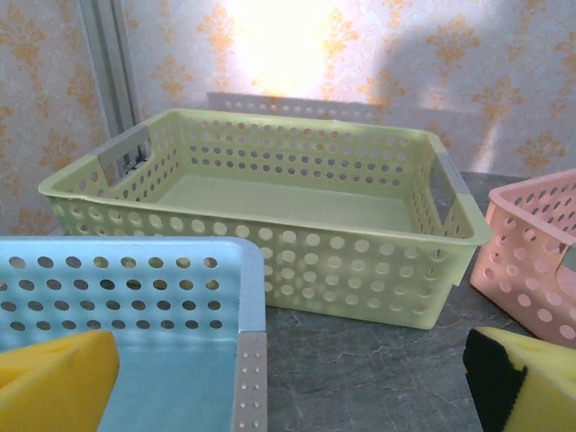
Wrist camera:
The gap from the gripper tips to the pink basket seen at (525,270) is around 9 in.
For the fingertips to be even with the green basket seen at (333,197), the arm must advance 12 in.
Taken left-right from the claw, the green basket seen at (333,197) is located 2 in right.
The gripper's remaining advance to be level with the blue basket seen at (178,301) is 4 in.
